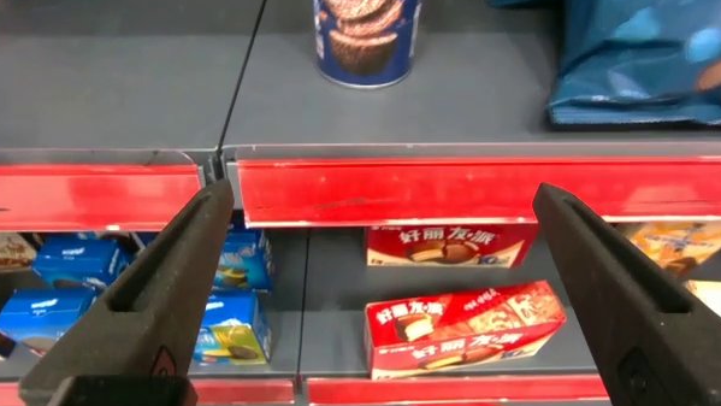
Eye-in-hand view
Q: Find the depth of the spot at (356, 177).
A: 22.2 centimetres
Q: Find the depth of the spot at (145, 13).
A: 30.2 centimetres
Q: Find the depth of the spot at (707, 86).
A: 19.6 centimetres
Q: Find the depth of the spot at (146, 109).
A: 23.8 centimetres
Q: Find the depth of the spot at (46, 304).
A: 47.9 centimetres
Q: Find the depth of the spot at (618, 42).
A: 20.9 centimetres
